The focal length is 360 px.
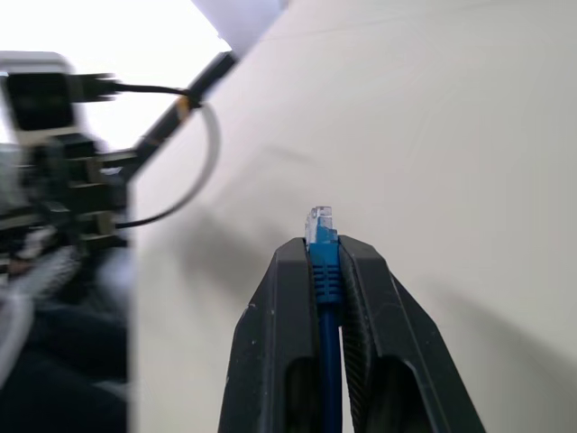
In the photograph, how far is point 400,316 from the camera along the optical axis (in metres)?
0.065

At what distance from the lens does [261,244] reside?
0.260 metres

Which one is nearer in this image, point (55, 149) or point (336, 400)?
point (336, 400)

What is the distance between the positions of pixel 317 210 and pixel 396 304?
0.045m

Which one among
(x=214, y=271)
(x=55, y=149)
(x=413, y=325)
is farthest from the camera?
(x=214, y=271)

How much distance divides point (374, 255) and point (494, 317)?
3.39 inches

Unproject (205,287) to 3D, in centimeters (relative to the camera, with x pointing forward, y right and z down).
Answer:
(27.5, -6.1, 5.5)

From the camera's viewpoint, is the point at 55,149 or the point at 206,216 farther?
the point at 206,216

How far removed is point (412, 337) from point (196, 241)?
0.282 meters

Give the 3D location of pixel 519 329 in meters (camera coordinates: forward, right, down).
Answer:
(0.126, 0.085, 0.041)

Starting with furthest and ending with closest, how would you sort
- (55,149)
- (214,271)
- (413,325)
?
(214,271)
(55,149)
(413,325)

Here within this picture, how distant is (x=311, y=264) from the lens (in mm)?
83

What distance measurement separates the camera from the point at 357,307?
68 millimetres

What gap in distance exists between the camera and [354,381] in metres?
0.068

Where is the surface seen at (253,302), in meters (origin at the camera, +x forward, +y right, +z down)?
(0.072, -0.006, 0.017)

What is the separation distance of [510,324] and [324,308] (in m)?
0.092

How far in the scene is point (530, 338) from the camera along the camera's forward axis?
0.402 ft

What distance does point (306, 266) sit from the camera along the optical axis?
76 millimetres

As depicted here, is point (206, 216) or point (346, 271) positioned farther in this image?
point (206, 216)

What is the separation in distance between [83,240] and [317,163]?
0.548 ft

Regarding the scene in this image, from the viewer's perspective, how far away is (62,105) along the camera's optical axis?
0.213 m

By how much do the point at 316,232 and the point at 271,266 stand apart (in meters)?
0.019

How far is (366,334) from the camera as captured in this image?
0.062m
